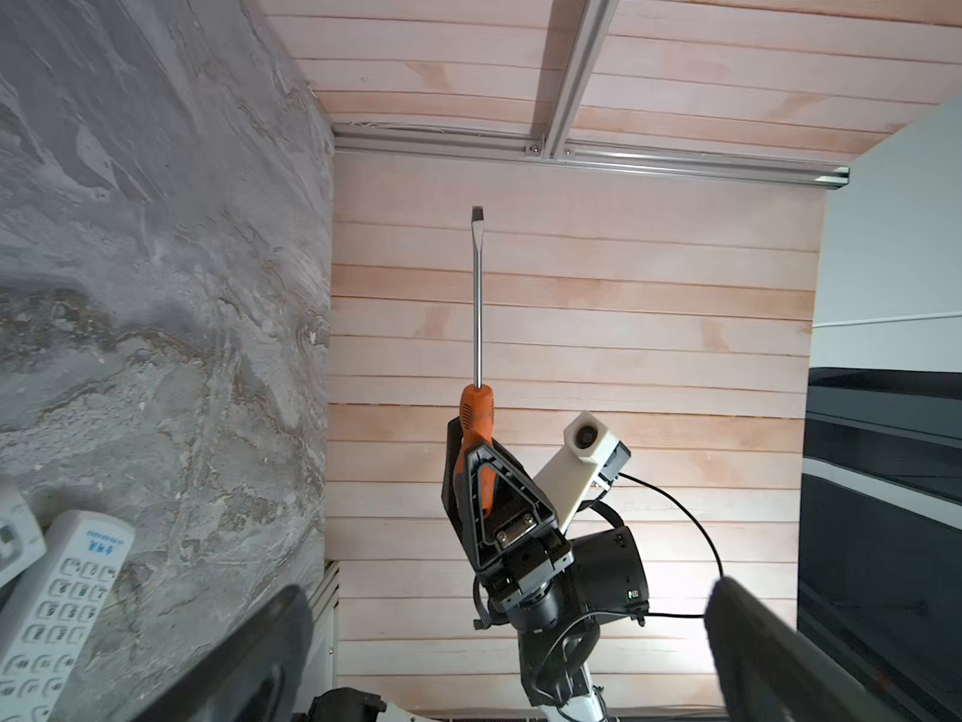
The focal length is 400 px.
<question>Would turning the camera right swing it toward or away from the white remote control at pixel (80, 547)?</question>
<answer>away from</answer>
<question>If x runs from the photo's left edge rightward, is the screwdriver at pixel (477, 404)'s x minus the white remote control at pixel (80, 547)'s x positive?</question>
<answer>yes</answer>
